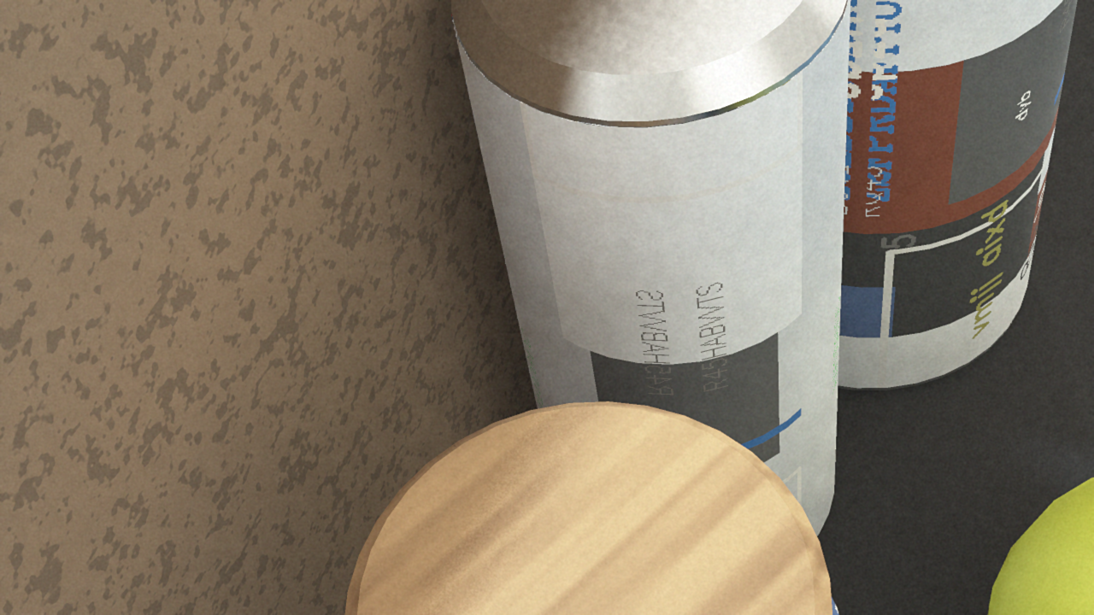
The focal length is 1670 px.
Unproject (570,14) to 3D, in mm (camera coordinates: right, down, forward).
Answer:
(3, -37, 213)

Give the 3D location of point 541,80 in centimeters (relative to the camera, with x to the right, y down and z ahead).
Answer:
(-0.1, -2.8, 20.9)

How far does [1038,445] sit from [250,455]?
0.536 feet

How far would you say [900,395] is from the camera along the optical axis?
0.331m

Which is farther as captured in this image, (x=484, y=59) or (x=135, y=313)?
(x=484, y=59)

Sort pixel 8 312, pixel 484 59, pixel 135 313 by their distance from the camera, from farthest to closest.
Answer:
pixel 484 59, pixel 135 313, pixel 8 312

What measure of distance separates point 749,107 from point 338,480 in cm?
9.0

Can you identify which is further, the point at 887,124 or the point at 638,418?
the point at 887,124

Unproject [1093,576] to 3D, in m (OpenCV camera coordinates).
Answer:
(0.080, 0.040, 0.246)

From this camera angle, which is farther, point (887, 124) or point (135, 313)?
point (887, 124)

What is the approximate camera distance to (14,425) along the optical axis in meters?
0.180

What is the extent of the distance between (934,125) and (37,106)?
0.499 feet

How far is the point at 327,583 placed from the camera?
262 millimetres

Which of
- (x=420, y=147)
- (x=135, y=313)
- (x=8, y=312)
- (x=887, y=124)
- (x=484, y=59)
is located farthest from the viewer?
(x=887, y=124)

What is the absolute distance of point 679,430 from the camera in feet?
0.673

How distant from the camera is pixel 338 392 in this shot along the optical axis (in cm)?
24.5

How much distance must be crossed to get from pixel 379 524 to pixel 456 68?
77mm

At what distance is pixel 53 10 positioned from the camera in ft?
0.544

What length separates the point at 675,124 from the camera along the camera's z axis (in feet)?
0.675

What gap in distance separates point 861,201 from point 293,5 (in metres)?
0.117

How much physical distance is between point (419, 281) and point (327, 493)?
35mm

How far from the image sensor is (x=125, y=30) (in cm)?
17.7

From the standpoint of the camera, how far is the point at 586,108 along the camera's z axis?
207 mm
